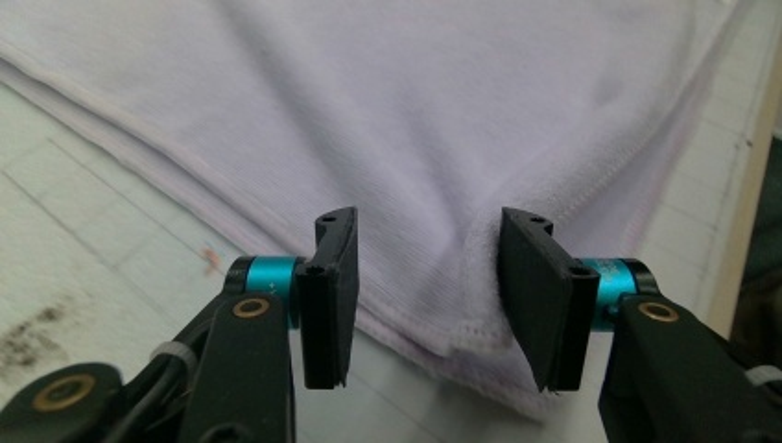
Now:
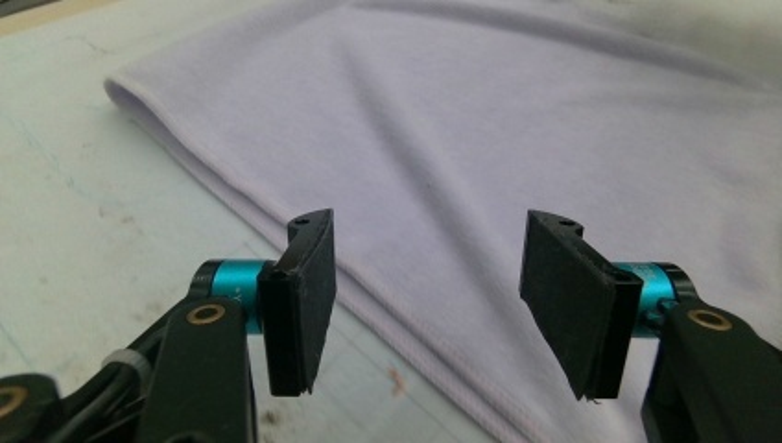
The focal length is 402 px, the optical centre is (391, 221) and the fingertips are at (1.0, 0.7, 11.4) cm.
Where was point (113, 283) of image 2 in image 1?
out of view
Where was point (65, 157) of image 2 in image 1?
out of view
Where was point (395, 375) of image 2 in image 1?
[210, 255]
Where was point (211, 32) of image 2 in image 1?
out of view
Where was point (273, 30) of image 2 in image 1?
out of view
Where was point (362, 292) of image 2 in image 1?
[191, 181]
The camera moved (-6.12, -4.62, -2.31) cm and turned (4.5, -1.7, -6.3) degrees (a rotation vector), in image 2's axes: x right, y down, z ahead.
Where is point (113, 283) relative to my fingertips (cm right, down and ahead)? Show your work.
Match in image 1: out of view, so can't triangulate
Depth ≈ 17.6 cm
Right of the camera = (x - centre x) × depth / focal length = (113 - 391) × 17.6 / 402 = -12.2 cm
Down from the camera = (y - centre y) × depth / focal length = (283 - 221) × 17.6 / 402 = 2.7 cm
Offset = (right, down, depth) - fingertips = (-12.2, 2.7, 17.6) - (1.0, 0.7, 11.4) = (-13.2, 2.0, 6.2) cm
If I closed now, would that point be between the fingertips? no
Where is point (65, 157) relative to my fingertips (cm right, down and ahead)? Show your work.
Match in image 1: out of view, so can't triangulate
Depth ≈ 21.8 cm
Right of the camera ≈ -17.9 cm
Down from the camera ≈ -3.5 cm
Offset = (right, down, depth) - fingertips = (-17.9, -3.5, 21.8) - (1.0, 0.7, 11.4) = (-18.9, -4.2, 10.4) cm
If I closed now, would that point be between the fingertips? no
